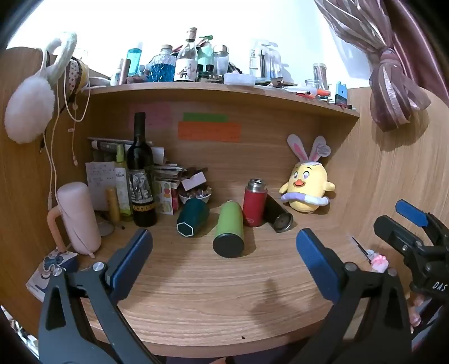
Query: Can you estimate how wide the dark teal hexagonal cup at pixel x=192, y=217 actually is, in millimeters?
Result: roughly 68 millimeters
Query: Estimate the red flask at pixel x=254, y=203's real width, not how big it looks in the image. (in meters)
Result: roughly 0.058 meters
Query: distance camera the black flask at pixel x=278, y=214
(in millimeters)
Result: roughly 435 millimeters
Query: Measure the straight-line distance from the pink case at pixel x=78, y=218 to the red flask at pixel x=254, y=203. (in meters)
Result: roughly 0.420 meters
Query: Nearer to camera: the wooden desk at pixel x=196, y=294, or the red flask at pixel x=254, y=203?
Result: the wooden desk
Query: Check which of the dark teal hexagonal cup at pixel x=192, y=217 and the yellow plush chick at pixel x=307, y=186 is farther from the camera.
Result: the yellow plush chick
